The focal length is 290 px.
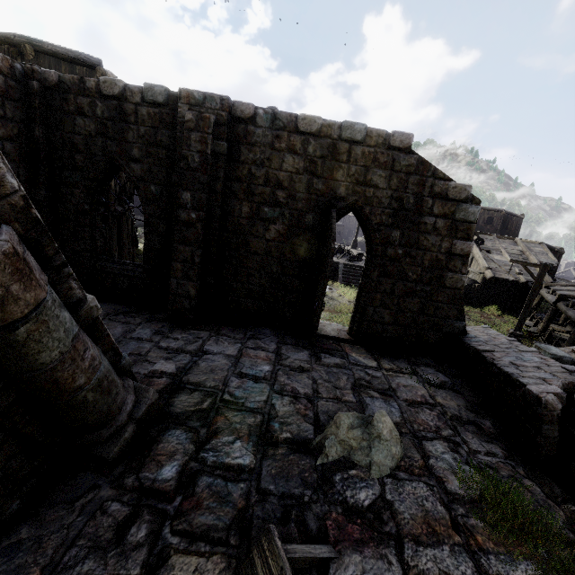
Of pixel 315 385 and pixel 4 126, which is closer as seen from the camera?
pixel 315 385

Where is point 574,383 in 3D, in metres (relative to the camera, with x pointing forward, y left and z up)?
(5.39, -5.38, -1.79)

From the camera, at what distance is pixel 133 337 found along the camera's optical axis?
23.3ft

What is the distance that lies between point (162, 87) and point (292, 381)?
7.98 metres

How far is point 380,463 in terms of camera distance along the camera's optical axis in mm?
4641

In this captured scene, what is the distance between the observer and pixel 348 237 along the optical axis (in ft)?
194

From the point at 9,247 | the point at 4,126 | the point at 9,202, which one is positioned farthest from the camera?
the point at 4,126

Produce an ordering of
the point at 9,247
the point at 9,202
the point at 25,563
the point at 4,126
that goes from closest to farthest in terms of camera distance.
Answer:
the point at 9,247 < the point at 9,202 < the point at 25,563 < the point at 4,126

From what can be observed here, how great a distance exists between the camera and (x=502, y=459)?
17.3 feet

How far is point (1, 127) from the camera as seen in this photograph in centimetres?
695

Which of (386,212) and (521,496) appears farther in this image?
(386,212)

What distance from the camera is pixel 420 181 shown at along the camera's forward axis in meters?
7.64

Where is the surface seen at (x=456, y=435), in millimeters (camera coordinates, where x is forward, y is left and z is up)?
(5695, -3355, -2928)

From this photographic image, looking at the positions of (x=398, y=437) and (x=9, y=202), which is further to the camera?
(x=398, y=437)

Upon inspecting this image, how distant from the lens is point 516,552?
144 inches

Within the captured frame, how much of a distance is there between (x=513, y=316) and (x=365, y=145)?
21.9 metres

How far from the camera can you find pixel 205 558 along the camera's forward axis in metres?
3.15

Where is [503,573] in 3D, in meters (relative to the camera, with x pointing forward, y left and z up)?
(3.49, -2.62, -3.47)

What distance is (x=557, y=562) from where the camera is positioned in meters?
3.58

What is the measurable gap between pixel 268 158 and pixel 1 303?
6.78 meters

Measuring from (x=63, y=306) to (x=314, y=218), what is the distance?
640cm

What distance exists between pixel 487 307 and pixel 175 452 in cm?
2480

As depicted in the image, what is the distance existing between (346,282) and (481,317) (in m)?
9.79
